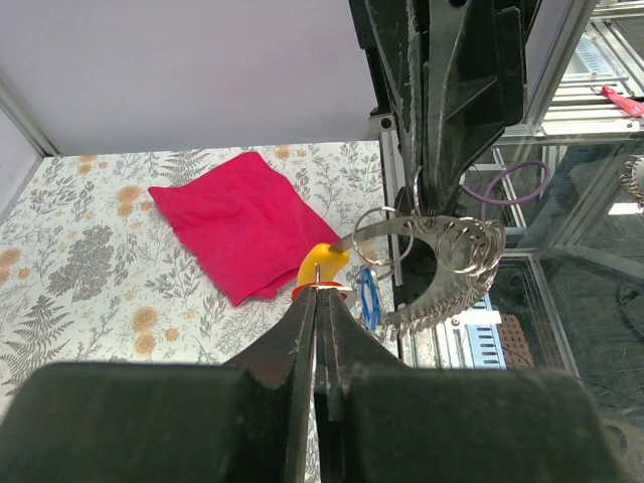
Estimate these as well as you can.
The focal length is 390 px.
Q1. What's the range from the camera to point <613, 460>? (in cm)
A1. The depth is 3.0 cm.

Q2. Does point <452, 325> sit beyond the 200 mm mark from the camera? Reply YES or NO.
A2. YES.

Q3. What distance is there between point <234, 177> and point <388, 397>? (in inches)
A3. They're about 28.1 in apart.

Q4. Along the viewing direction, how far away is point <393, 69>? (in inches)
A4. Somewhere near 6.0 in.

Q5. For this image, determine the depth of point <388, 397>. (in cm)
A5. I'd estimate 3.2 cm.

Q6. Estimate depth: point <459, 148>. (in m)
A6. The depth is 0.166 m.

